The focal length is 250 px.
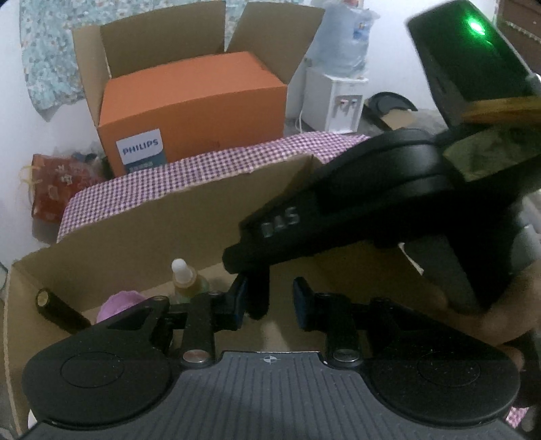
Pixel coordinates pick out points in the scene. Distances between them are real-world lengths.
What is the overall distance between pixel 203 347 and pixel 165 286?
217 mm

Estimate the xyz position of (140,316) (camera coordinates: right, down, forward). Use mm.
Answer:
(-51, 36, 84)

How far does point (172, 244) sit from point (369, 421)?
224mm

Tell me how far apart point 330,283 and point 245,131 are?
0.433 m

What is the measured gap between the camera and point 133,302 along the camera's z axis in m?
0.223

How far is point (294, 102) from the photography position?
4.589 ft

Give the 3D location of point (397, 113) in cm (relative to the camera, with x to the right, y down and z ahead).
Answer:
(86.4, -75.6, 147.6)

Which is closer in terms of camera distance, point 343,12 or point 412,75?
point 343,12

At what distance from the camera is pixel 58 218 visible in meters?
0.657

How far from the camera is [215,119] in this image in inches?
20.16

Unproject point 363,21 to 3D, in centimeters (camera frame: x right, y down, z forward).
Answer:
(44.1, -97.5, 87.4)

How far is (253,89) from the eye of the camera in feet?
1.640

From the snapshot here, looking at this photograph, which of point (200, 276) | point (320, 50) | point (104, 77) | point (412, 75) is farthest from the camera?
point (412, 75)

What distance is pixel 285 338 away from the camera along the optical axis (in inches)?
8.99

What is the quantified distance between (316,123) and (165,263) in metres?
1.322

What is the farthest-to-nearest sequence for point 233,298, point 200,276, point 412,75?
point 412,75 → point 200,276 → point 233,298

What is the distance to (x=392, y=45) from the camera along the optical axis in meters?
1.277

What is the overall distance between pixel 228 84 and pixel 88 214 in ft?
1.290

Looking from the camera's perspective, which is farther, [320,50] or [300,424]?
[320,50]

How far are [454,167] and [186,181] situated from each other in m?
0.360

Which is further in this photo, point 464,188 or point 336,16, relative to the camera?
point 336,16

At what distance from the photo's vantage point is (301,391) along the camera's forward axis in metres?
0.050

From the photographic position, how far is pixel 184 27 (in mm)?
605
